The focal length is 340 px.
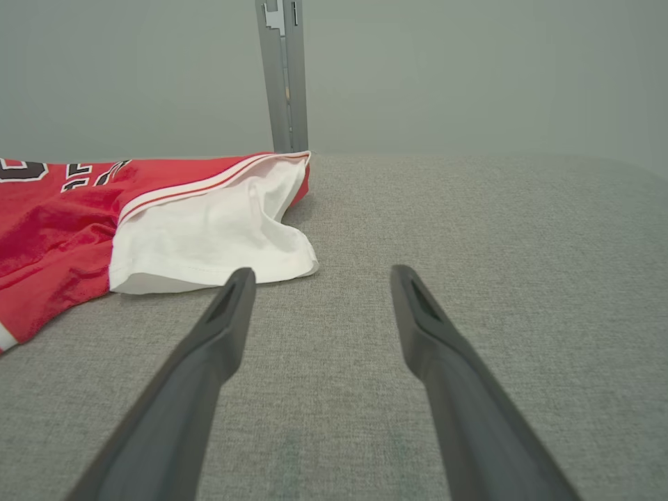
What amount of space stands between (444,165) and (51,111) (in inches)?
30.49

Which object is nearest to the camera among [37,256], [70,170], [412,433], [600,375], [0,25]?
[412,433]

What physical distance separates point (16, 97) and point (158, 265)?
0.751 m

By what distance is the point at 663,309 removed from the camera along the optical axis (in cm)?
22.1

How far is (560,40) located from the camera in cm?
59.5

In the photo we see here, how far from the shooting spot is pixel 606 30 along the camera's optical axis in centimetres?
58.4

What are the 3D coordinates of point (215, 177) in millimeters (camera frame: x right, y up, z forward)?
(-93, 57, 263)

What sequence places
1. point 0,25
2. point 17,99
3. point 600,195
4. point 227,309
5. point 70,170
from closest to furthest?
point 227,309 → point 70,170 → point 600,195 → point 0,25 → point 17,99

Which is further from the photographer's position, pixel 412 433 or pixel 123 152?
pixel 123 152

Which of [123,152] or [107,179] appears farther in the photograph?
[123,152]

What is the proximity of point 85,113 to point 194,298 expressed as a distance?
682mm

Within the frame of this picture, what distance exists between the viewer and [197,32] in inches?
22.88

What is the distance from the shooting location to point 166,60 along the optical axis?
605 millimetres

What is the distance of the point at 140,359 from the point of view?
18.2 centimetres

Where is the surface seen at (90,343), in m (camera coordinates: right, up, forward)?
(-0.141, -0.054, 0.188)

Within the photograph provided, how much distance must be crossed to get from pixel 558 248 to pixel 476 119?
505 millimetres

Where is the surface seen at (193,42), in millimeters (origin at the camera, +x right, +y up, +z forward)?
(-250, 373, 591)

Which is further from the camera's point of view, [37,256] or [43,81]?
[43,81]

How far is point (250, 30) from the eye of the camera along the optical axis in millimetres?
586

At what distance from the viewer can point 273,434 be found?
0.513 ft

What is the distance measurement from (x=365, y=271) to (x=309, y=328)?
0.060 metres

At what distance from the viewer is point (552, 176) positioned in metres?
0.365

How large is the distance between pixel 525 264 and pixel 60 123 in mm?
864
